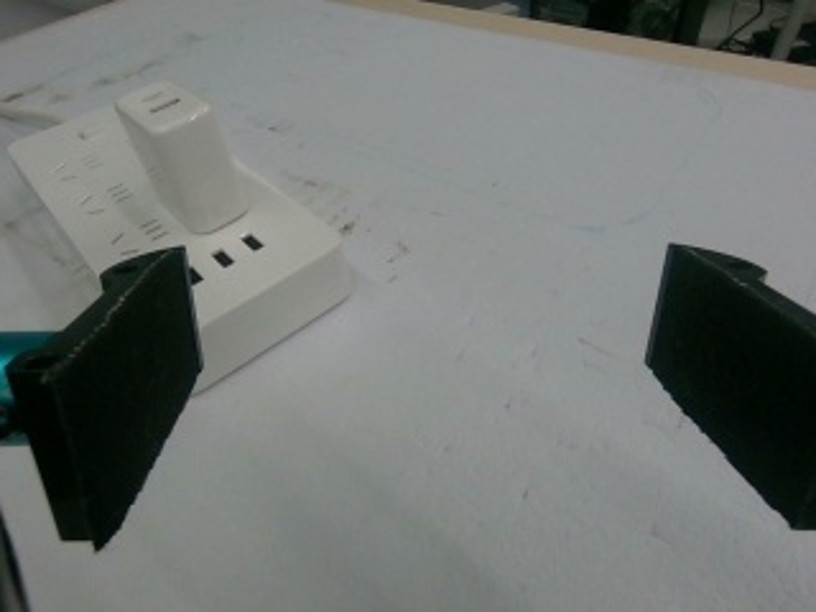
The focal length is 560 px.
Taking its longest dimension, the white charger plug at (172,126) measures about 6.4 centimetres.
Relative to the camera, the power strip at (269,263) sits at a depth of 21.8 centimetres.
The estimated depth of the white charger plug at (172,126) from the camera is 20.4 centimetres.
